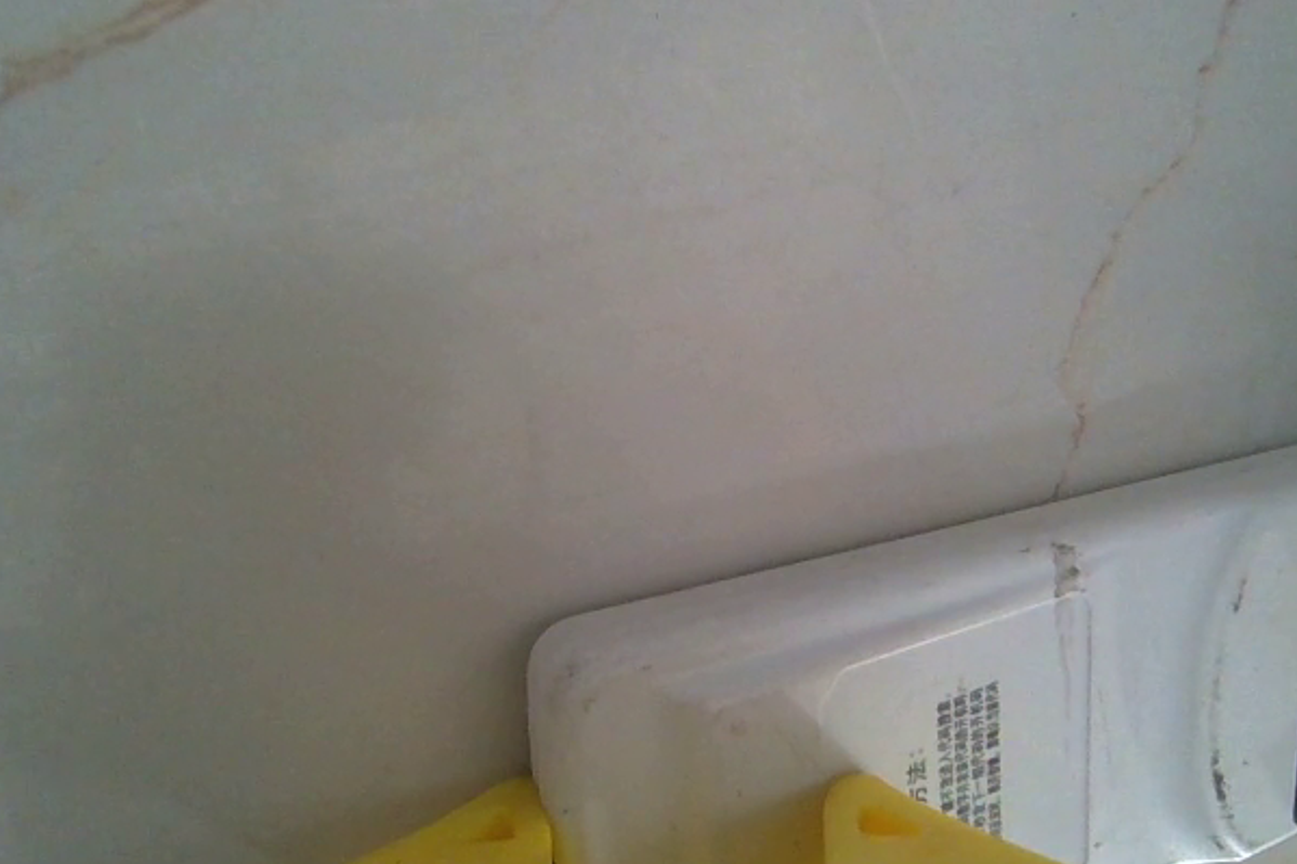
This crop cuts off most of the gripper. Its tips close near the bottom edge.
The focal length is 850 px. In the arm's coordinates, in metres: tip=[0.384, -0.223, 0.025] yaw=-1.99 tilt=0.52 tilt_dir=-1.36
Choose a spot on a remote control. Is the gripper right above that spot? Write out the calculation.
Remote control: at (854, 646)
Going straight down, the gripper lands at: (695, 831)
Error right in the image ~ 0.012 m
Error up in the image ~ 0.023 m
Image right, in the arm's axes = (cos(yaw), sin(yaw)) = (cos(-1.99), sin(-1.99)) = (-0.407, -0.913)
Image up, in the arm's axes = (-sin(yaw), cos(yaw)) = (0.913, -0.407)
Move = error right * image right + error up * image up = 0.012 * (-0.407, -0.913) + 0.023 * (0.913, -0.407) = (0.016, -0.020) m
Goal = tip + move = (0.384, -0.223) + (0.016, -0.020) = (0.400, -0.243) m
Length of the move = sqrt(0.016**2 + (-0.020)**2) = 0.026 m
Lined up (within 0.02 m)? 0.026 >= 0.02, so no
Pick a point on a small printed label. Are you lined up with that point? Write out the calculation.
Small printed label: at (966, 754)
Going straight down, the gripper lands at: (695, 831)
Error right in the image ~ 0.027 m
Error up in the image ~ 0.008 m
Image right, in the arm's axes = (cos(yaw), sin(yaw)) = (cos(-1.99), sin(-1.99)) = (-0.407, -0.913)
Image up, in the arm's axes = (-sin(yaw), cos(yaw)) = (0.913, -0.407)
Move = error right * image right + error up * image up = 0.027 * (-0.407, -0.913) + 0.008 * (0.913, -0.407) = (-0.004, -0.028) m
Goal = tip + move = (0.384, -0.223) + (-0.004, -0.028) = (0.380, -0.251) m
Length of the move = sqrt((-0.004)**2 + (-0.028)**2) = 0.028 m
Lined up (within 0.02 m)? 0.028 >= 0.02, so no
